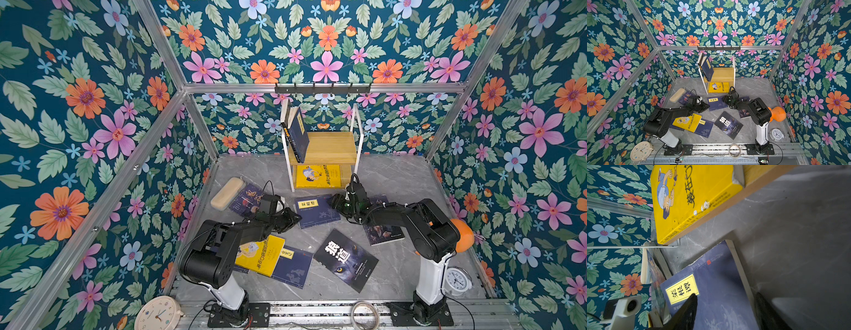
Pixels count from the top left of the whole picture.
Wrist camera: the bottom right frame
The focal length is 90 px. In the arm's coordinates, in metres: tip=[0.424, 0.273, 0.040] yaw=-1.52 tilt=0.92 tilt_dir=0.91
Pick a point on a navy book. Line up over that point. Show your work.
Navy book: at (715, 286)
Spot straight below the gripper: (732, 293)
Offset right in the picture ≈ -0.025 m
Offset up in the picture ≈ 0.002 m
Picture right, in the arm's axes = (cos(yaw), sin(yaw)) = (cos(-1.52), sin(-1.52)) = (0.051, -0.999)
Picture up, in the arm's axes = (-sin(yaw), cos(yaw)) = (0.999, 0.051)
Move = offset right · picture right + offset up · picture up = -0.025 · (0.051, -0.999) + 0.002 · (0.999, 0.051) = (0.001, 0.025) m
Goal = tip + move = (0.424, 0.273) + (0.001, 0.025) = (0.425, 0.298) m
Length of the move = √(0.001² + 0.025²) = 0.025 m
Lined up already (within 0.02 m)? 0.025 ≥ 0.02, so no
